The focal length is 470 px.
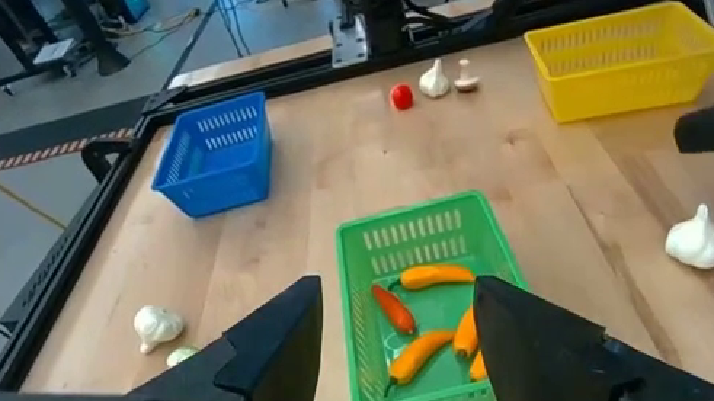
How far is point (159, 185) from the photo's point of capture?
479 mm

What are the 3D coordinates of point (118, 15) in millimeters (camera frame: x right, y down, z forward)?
(-2132, -1654, 4259)

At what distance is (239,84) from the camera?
2.381ft

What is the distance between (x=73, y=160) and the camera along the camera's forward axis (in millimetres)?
2709

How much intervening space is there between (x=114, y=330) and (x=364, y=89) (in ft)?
1.343

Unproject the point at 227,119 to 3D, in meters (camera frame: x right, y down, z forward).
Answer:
(-0.159, -0.099, 0.585)

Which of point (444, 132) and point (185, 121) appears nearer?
point (444, 132)

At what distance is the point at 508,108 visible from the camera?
0.517 meters

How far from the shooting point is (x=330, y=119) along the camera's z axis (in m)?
0.595

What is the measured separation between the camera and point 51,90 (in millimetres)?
3725

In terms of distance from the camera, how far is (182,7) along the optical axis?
13.809ft

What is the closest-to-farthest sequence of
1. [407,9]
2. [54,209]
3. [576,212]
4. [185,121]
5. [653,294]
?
[653,294], [576,212], [185,121], [407,9], [54,209]

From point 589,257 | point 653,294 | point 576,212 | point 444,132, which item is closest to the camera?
point 653,294

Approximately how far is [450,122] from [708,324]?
0.312 m

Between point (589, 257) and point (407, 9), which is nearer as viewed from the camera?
point (589, 257)

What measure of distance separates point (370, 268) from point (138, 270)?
25.0 centimetres

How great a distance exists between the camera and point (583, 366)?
0.209 feet

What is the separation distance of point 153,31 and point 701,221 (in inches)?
181.59

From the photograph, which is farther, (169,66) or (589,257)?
(169,66)

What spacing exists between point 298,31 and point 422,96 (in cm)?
282.6

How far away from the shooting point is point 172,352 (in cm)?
34.8

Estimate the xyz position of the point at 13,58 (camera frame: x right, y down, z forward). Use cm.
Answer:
(-328.7, -135.6, 453.3)

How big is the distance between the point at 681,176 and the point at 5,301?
7.696 ft
